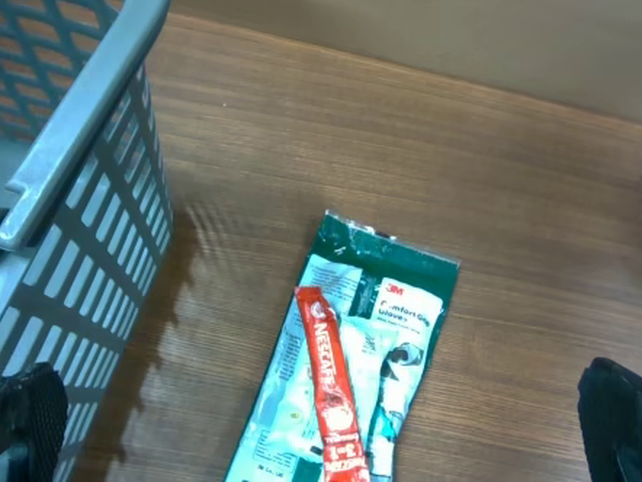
- Want the grey lattice basket at (x=21, y=205) farther from the image centre? Push it from which side, right or left?
- Right.
- If the gripper swept sideways toward the green plastic packet at (x=385, y=280), which of its sides, left or right, would the gripper reach last, as seen from the camera?
- Right.
